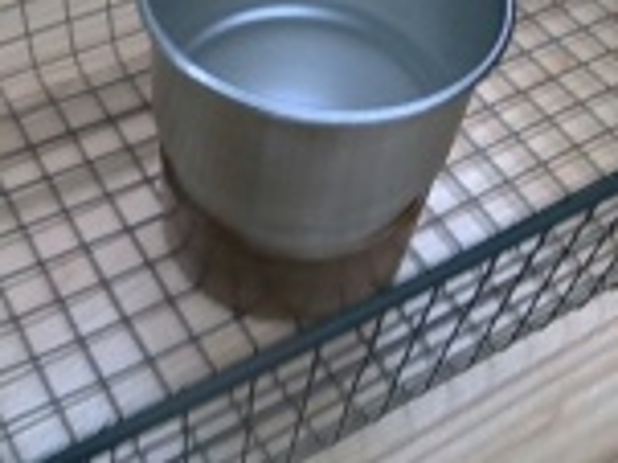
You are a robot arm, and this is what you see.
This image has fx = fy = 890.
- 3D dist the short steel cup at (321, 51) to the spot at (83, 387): 10.7 centimetres
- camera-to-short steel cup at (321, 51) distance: 23.7 centimetres
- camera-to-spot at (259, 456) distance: 21.4 centimetres
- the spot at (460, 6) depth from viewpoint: 21.0 centimetres
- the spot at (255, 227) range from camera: 19.6 centimetres
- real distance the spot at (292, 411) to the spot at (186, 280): 4.5 centimetres
